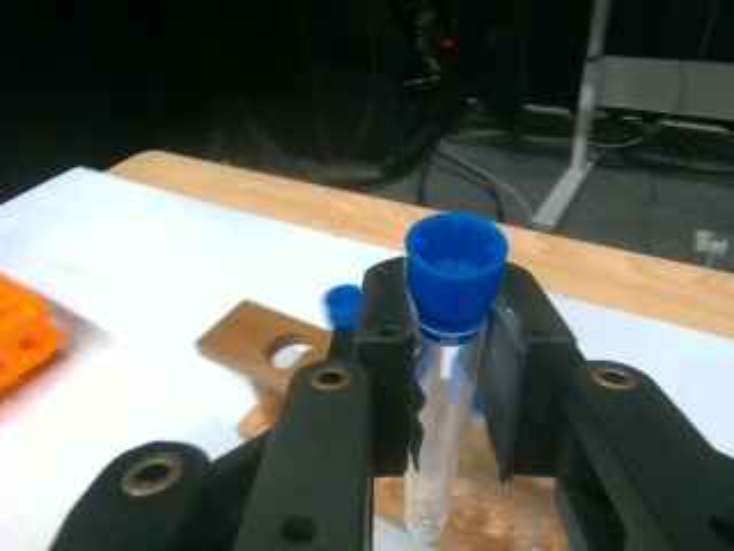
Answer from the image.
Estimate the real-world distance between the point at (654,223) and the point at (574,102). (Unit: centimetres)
81.9 cm
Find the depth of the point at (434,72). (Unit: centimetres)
185.4 cm
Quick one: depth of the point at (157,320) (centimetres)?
39.1 cm
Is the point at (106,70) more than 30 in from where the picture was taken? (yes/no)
yes
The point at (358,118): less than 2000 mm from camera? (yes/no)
yes
